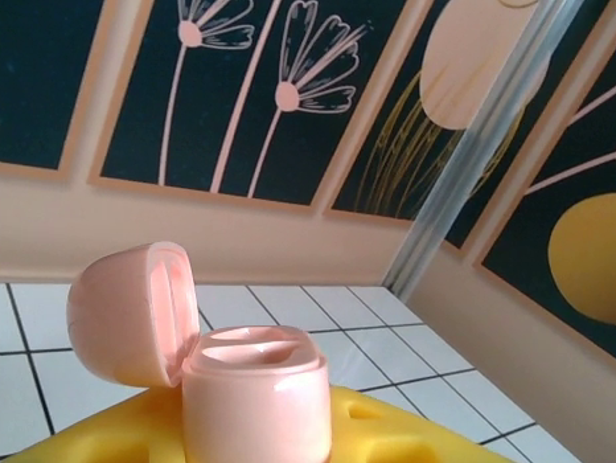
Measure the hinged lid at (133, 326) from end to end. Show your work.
Real size ≈ 2.0 cm
Opposite edges: (125, 251), (140, 385)
Size in the image = √((140 - 125)² + (385 - 251)²) = 135 px
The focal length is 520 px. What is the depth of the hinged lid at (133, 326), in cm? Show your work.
Distance = focal length · real size / size in the image = 520 · 2.0 / 135 = 7.7 cm
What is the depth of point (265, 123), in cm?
62.0
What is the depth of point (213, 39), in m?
0.531
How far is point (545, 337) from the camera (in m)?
0.749
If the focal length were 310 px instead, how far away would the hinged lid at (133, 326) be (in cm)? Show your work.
Distance = focal length · real size / size in the image = 310 · 2.0 / 135 = 4.6 cm
